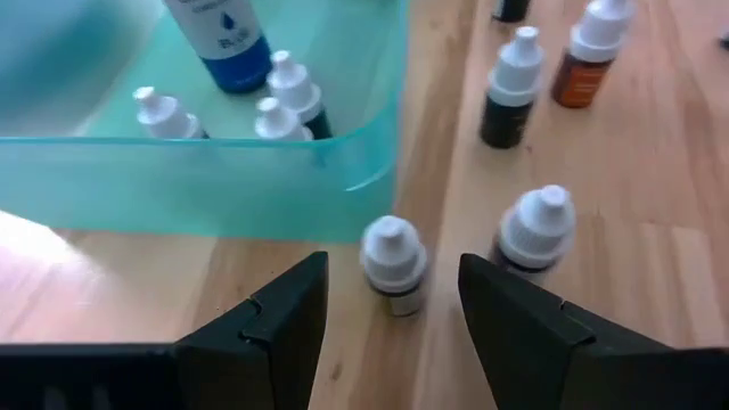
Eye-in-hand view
Prompt: To keep the blue-labelled bottle @ (224, 47) in view, which half of the photo should you cover, the left or right?
Response: right

Prompt: Turned upside down by a half turn, would the image show the teal bin @ (229, 183) in its left half?
Response: no

Prompt: Which side edge of the frame is the teal bin @ (229, 183) farthest from: left or right?
Response: right

Prompt: Is it true that the blue-labelled bottle @ (224, 47) is anywhere but the right half of the image?
Response: yes

